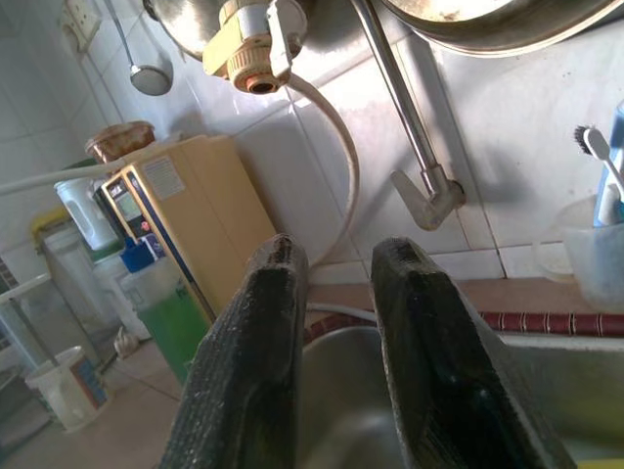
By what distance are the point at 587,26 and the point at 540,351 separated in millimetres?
251

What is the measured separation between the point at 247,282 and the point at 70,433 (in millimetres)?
628

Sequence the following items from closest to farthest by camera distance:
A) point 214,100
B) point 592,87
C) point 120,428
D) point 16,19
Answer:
point 592,87 < point 120,428 < point 214,100 < point 16,19

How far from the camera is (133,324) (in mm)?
748

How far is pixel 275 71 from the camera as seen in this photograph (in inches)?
9.25

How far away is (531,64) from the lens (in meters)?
0.321

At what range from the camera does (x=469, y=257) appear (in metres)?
0.446

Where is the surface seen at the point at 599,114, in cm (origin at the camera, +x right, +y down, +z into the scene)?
(22.8, -9.6, 30.9)

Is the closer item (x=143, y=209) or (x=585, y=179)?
(x=585, y=179)

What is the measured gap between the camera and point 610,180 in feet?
0.859

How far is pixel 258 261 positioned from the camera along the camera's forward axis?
0.082 m

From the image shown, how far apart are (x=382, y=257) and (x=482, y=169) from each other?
34.3 centimetres

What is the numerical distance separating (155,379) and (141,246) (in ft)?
0.828

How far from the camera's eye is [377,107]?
1.402ft

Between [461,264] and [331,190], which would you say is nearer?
[461,264]

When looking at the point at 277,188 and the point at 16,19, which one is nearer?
the point at 277,188

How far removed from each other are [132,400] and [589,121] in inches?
24.53

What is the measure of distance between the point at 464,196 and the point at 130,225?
17.57 inches

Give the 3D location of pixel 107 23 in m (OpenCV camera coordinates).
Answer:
(-0.359, -0.369, 0.682)

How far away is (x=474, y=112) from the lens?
1.209 ft

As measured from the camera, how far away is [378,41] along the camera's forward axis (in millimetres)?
364

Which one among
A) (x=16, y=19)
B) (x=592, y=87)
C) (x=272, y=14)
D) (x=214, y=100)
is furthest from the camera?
(x=16, y=19)

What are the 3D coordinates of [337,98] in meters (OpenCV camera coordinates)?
(0.031, -0.160, 0.458)
